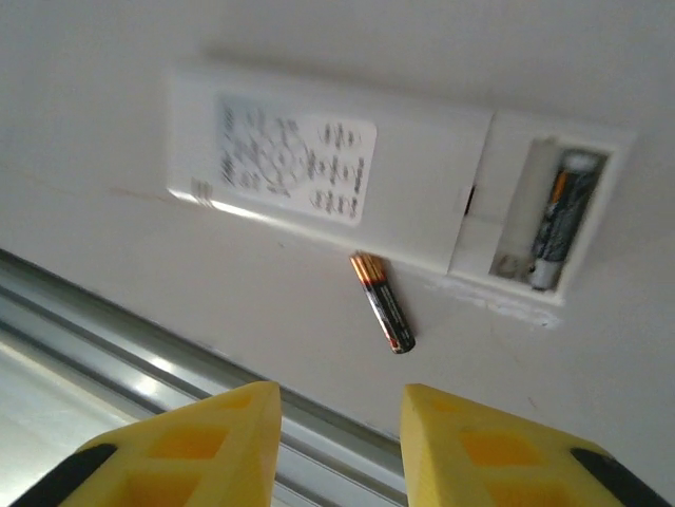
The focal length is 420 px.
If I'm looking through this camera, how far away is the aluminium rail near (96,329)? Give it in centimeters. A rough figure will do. Approximately 24 cm.
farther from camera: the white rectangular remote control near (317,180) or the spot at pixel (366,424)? It would be the spot at pixel (366,424).
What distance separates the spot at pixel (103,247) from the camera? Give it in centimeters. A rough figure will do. Its depth is about 22 cm.
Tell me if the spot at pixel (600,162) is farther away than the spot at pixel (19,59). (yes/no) No
